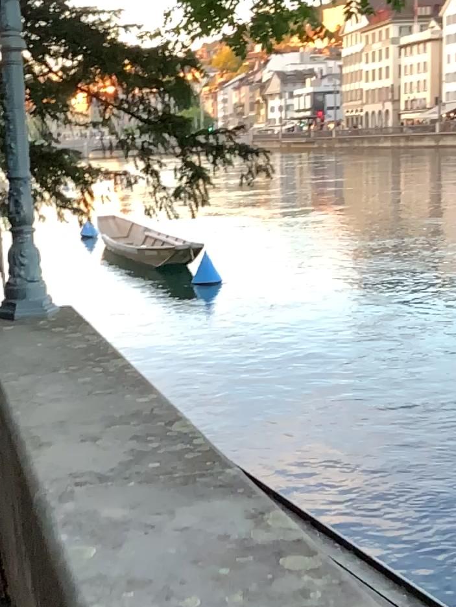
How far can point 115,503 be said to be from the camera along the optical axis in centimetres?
197

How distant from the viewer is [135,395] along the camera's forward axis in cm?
279

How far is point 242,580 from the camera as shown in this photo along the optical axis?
1.60 meters

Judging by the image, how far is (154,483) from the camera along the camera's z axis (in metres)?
2.08

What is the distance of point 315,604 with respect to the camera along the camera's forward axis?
1.51m

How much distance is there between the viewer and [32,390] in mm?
2853
